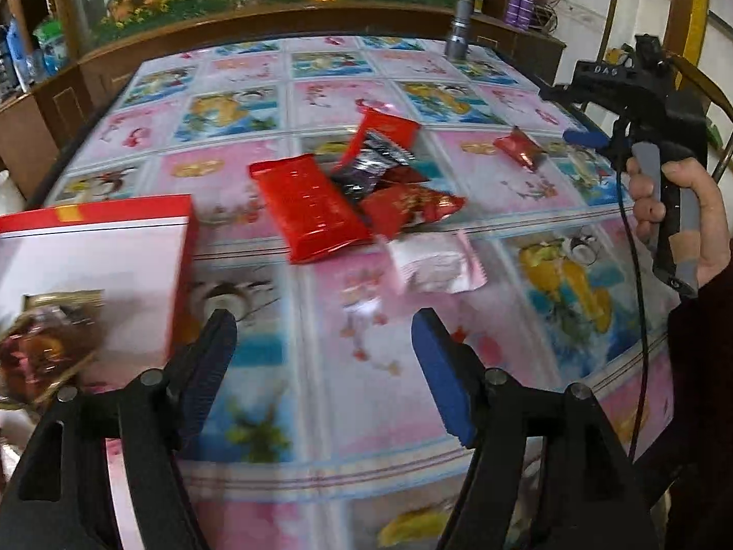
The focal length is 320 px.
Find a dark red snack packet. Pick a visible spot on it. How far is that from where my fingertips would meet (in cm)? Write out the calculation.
Where the fingertips would meet: pixel (322, 312), depth ≈ 13.1 cm
Dark red snack packet: pixel (317, 221), depth ≈ 21.4 cm
Forward = object depth - fingertip depth = 21.4 - 13.1 = 8.3 cm
Right of the fingertips ≈ -0.3 cm
Down from the fingertips ≈ -4.0 cm
Straight-line distance = √(forward² + right² + down²) = √(8.3² + (-0.3)² + (-4.0)²) = 9.2 cm
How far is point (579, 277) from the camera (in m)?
0.191
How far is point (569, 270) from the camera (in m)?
0.196
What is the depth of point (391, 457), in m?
0.126
